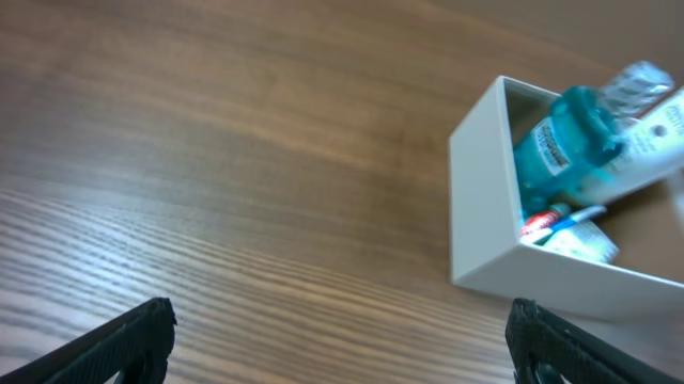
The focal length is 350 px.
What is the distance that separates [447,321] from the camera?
30.7cm

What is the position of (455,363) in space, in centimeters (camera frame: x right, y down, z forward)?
(9.5, 14.4, 29.0)

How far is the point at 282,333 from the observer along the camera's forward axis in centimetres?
27.2

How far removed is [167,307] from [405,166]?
12.70 inches

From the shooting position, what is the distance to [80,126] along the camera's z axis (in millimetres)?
321

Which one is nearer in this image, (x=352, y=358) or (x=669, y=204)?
(x=352, y=358)

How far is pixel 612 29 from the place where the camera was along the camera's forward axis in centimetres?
69.6

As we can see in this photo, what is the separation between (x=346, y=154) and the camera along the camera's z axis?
37.7 centimetres

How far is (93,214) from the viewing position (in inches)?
11.15

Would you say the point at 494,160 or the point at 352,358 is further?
the point at 494,160

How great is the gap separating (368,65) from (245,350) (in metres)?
0.368

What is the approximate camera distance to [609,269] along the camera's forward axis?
0.817 ft

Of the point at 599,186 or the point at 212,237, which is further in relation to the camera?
the point at 599,186

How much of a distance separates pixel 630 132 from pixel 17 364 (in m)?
0.527

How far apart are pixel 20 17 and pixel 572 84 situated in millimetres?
742

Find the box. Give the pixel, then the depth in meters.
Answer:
(483,203), 0.303 meters

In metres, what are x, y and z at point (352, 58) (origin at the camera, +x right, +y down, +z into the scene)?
(0.012, -0.180, 0.462)

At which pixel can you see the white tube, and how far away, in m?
[653, 136], 0.307 m

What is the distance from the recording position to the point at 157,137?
333 mm
